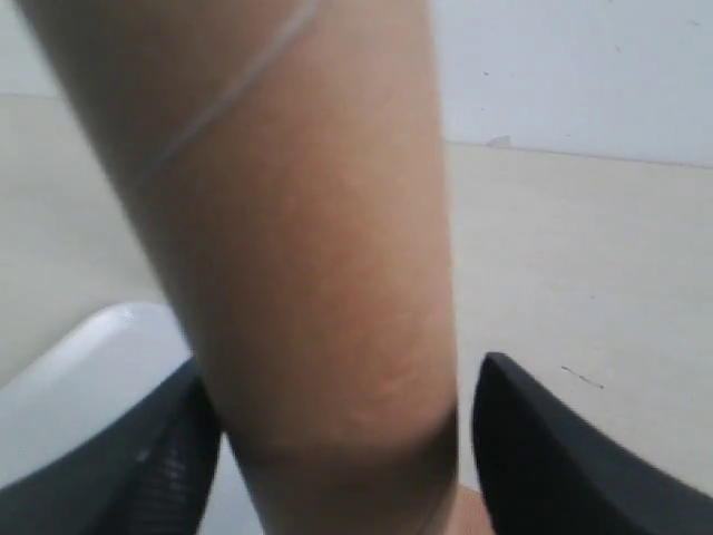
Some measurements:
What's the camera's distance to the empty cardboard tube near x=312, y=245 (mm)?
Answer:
71 millimeters
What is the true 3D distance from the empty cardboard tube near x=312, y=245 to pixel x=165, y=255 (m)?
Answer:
0.021 meters
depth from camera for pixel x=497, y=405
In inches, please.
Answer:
4.1 inches
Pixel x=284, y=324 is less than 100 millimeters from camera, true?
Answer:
yes
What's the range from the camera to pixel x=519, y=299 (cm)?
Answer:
33.7 centimeters
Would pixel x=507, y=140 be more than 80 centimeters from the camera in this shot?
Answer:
no
